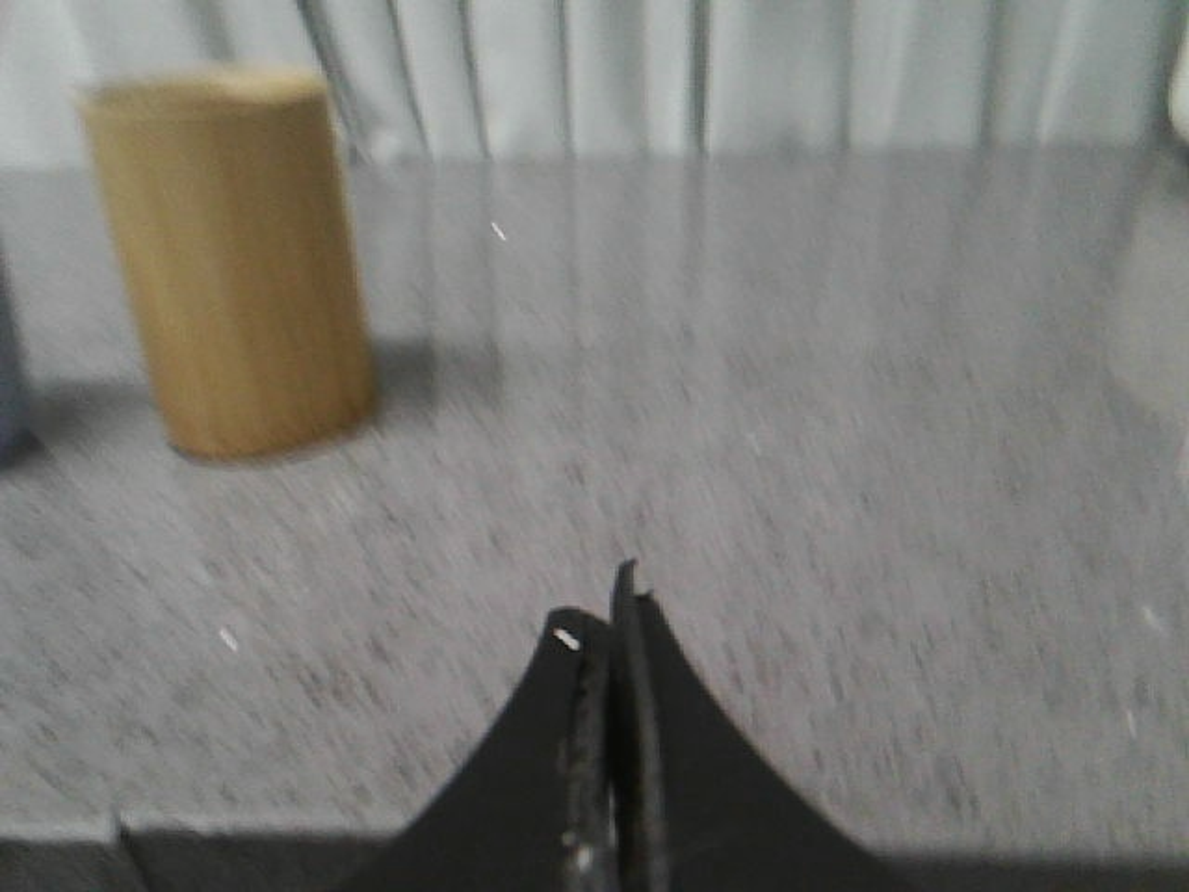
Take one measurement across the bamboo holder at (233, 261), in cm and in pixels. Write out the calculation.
Real size ≈ 7.5 cm
Edges: (124, 280), (352, 235)
Size in pixels = √((352 − 124)² + (280 − 235)²) = 232 px
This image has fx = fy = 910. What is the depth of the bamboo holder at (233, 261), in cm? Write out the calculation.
Distance = focal length × real size / size in pixels = 910 × 7.5 / 232 = 29.4 cm
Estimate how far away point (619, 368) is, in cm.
39.2
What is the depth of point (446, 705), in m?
0.23
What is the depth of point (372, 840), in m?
0.20
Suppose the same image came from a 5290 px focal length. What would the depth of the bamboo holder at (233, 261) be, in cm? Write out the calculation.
Distance = focal length × real size / size in pixels = 5290 × 7.5 / 232 = 171.0 cm
